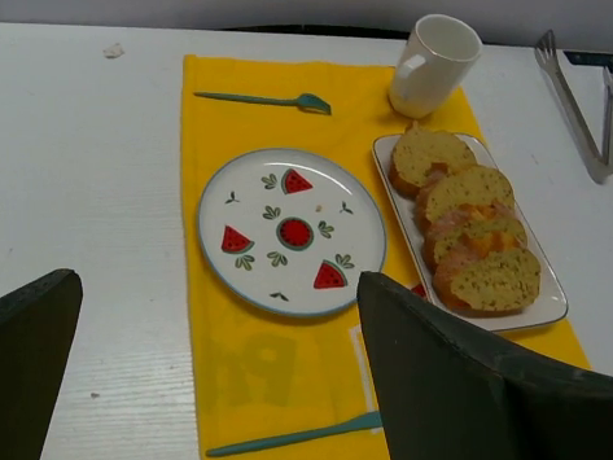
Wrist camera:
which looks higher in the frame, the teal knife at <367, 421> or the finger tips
the finger tips

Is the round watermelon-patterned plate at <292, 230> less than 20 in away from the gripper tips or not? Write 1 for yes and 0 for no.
1

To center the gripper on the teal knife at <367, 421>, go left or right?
right

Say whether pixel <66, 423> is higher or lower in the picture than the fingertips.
lower

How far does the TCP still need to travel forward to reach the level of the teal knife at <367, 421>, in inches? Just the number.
2.9

